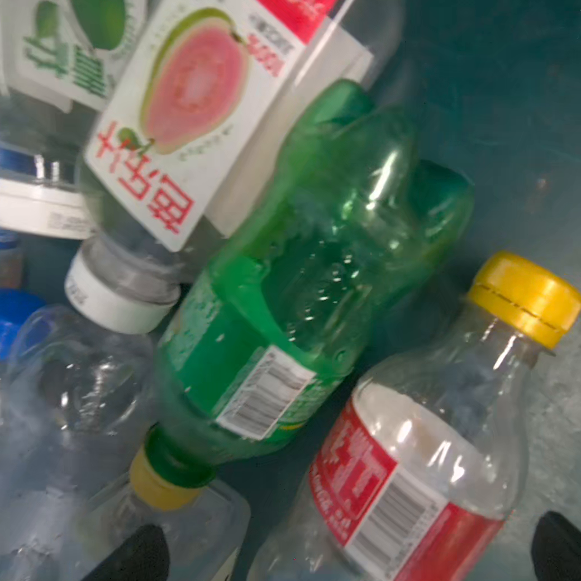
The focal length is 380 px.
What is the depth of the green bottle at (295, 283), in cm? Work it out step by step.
True size ≈ 5.2 cm
Edge pixels: (231, 238), (369, 336)
Size in the image = √((369 − 231)² + (336 − 238)²) = 169 px
Depth = focal length × true size / size in the image = 380 × 5.2 / 169 = 11.7 cm
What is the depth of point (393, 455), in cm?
10.7
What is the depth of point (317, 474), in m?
0.126
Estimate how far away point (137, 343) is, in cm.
15.4
